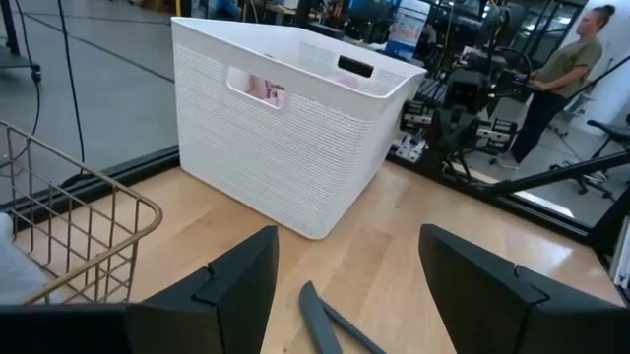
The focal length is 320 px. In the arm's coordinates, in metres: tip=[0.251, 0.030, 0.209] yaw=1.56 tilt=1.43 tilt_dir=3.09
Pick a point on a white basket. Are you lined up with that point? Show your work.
White basket: at (291, 157)
Spot straight below the gripper: below the picture
Error right in the picture ≈ -0.016 m
Error up in the picture ≈ 0.266 m
Picture right, in the arm's axes = (cos(yaw), sin(yaw)) = (cos(1.56), sin(1.56)) = (0.011, 1.000)
Picture up, in the arm's axes = (-sin(yaw), cos(yaw)) = (-1.000, 0.011)
Move = error right · picture right + error up · picture up = -0.016 · (0.011, 1.000) + 0.266 · (-1.000, 0.011) = (-0.266, -0.013) m
Target = tip + move = (0.251, 0.030) + (-0.266, -0.013) = (-0.015, 0.017) m
Distance to move = √((-0.266)² + (-0.013)²) = 0.266 m
Lined up (within 0.02 m)? 0.266 ≥ 0.02, so no
